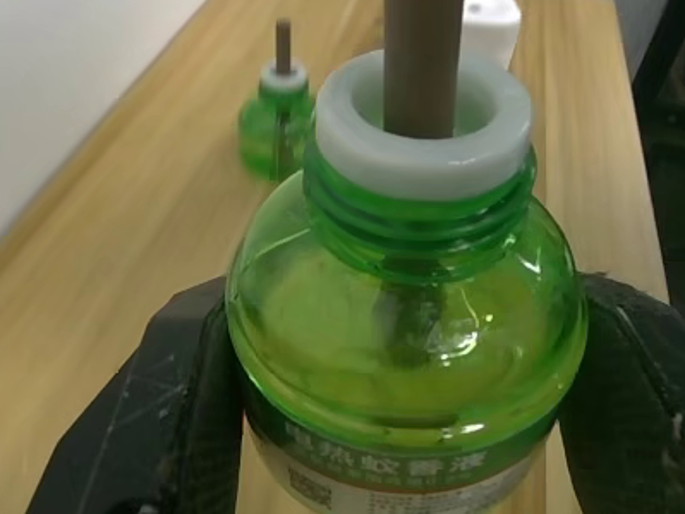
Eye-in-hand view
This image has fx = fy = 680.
Can you tell me which is farther away, the spot at (83, 124) or the spot at (502, 444)?
The spot at (83, 124).

What's the depth of the spot at (636, 456) in this frame in meters?
0.069m.

Given the spot at (555, 229) and the spot at (54, 243), return the one closer to the camera.
The spot at (555, 229).

i need the depth for the spot at (364, 475)
Answer in meters.
0.074m.

Work out how far the spot at (615, 324) is from the camera's viewpoint. Answer in meters.
0.075m.

Between the spot at (54, 243) and the spot at (615, 324), how far is it in meters?
0.289m.

How much distance lies between the spot at (555, 229) and the spot at (636, 456), point to point in meters?
0.027m.

